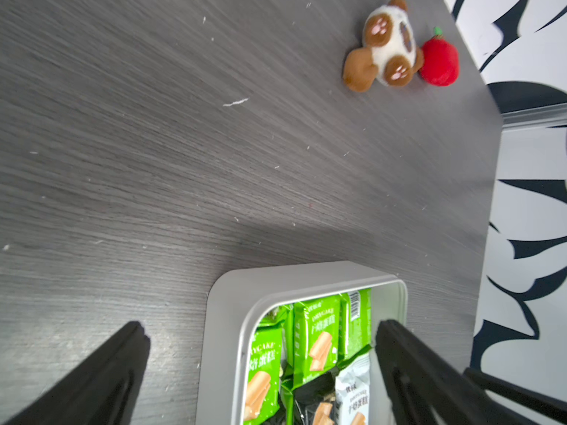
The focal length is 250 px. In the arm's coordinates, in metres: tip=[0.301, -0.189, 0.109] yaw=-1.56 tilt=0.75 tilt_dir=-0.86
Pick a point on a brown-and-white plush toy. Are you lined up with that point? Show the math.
Brown-and-white plush toy: at (389, 59)
Spot straight below the gripper: (175, 274)
Gap right in the picture ≈ 0.213 m
Gap up in the picture ≈ 0.184 m
Picture right, in the arm's axes = (cos(yaw), sin(yaw)) = (cos(-1.56), sin(-1.56)) = (0.011, -1.000)
Picture up, in the arm's axes = (-sin(yaw), cos(yaw)) = (1.000, 0.011)
Move = gap right * picture right + gap up * picture up = 0.213 * (0.011, -1.000) + 0.184 * (1.000, 0.011) = (0.186, -0.211) m
New position = tip + move = (0.301, -0.189) + (0.186, -0.211) = (0.487, -0.400) m
Length of the move = sqrt(0.186^2 + (-0.211)^2) = 0.281 m
Lined up (within 0.02 m)? 0.281 >= 0.02, so no
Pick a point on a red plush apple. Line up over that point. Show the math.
Red plush apple: at (440, 68)
Spot straight below the gripper: (175, 274)
Gap right in the picture ≈ 0.352 m
Gap up in the picture ≈ 0.212 m
Picture right, in the arm's axes = (cos(yaw), sin(yaw)) = (cos(-1.56), sin(-1.56)) = (0.011, -1.000)
Picture up, in the arm's axes = (-sin(yaw), cos(yaw)) = (1.000, 0.011)
Move = gap right * picture right + gap up * picture up = 0.352 * (0.011, -1.000) + 0.212 * (1.000, 0.011) = (0.216, -0.350) m
New position = tip + move = (0.301, -0.189) + (0.216, -0.350) = (0.517, -0.539) m
Length of the move = sqrt(0.216^2 + (-0.350)^2) = 0.411 m
Lined up to begin with (within 0.02 m)? 0.411 >= 0.02, so no
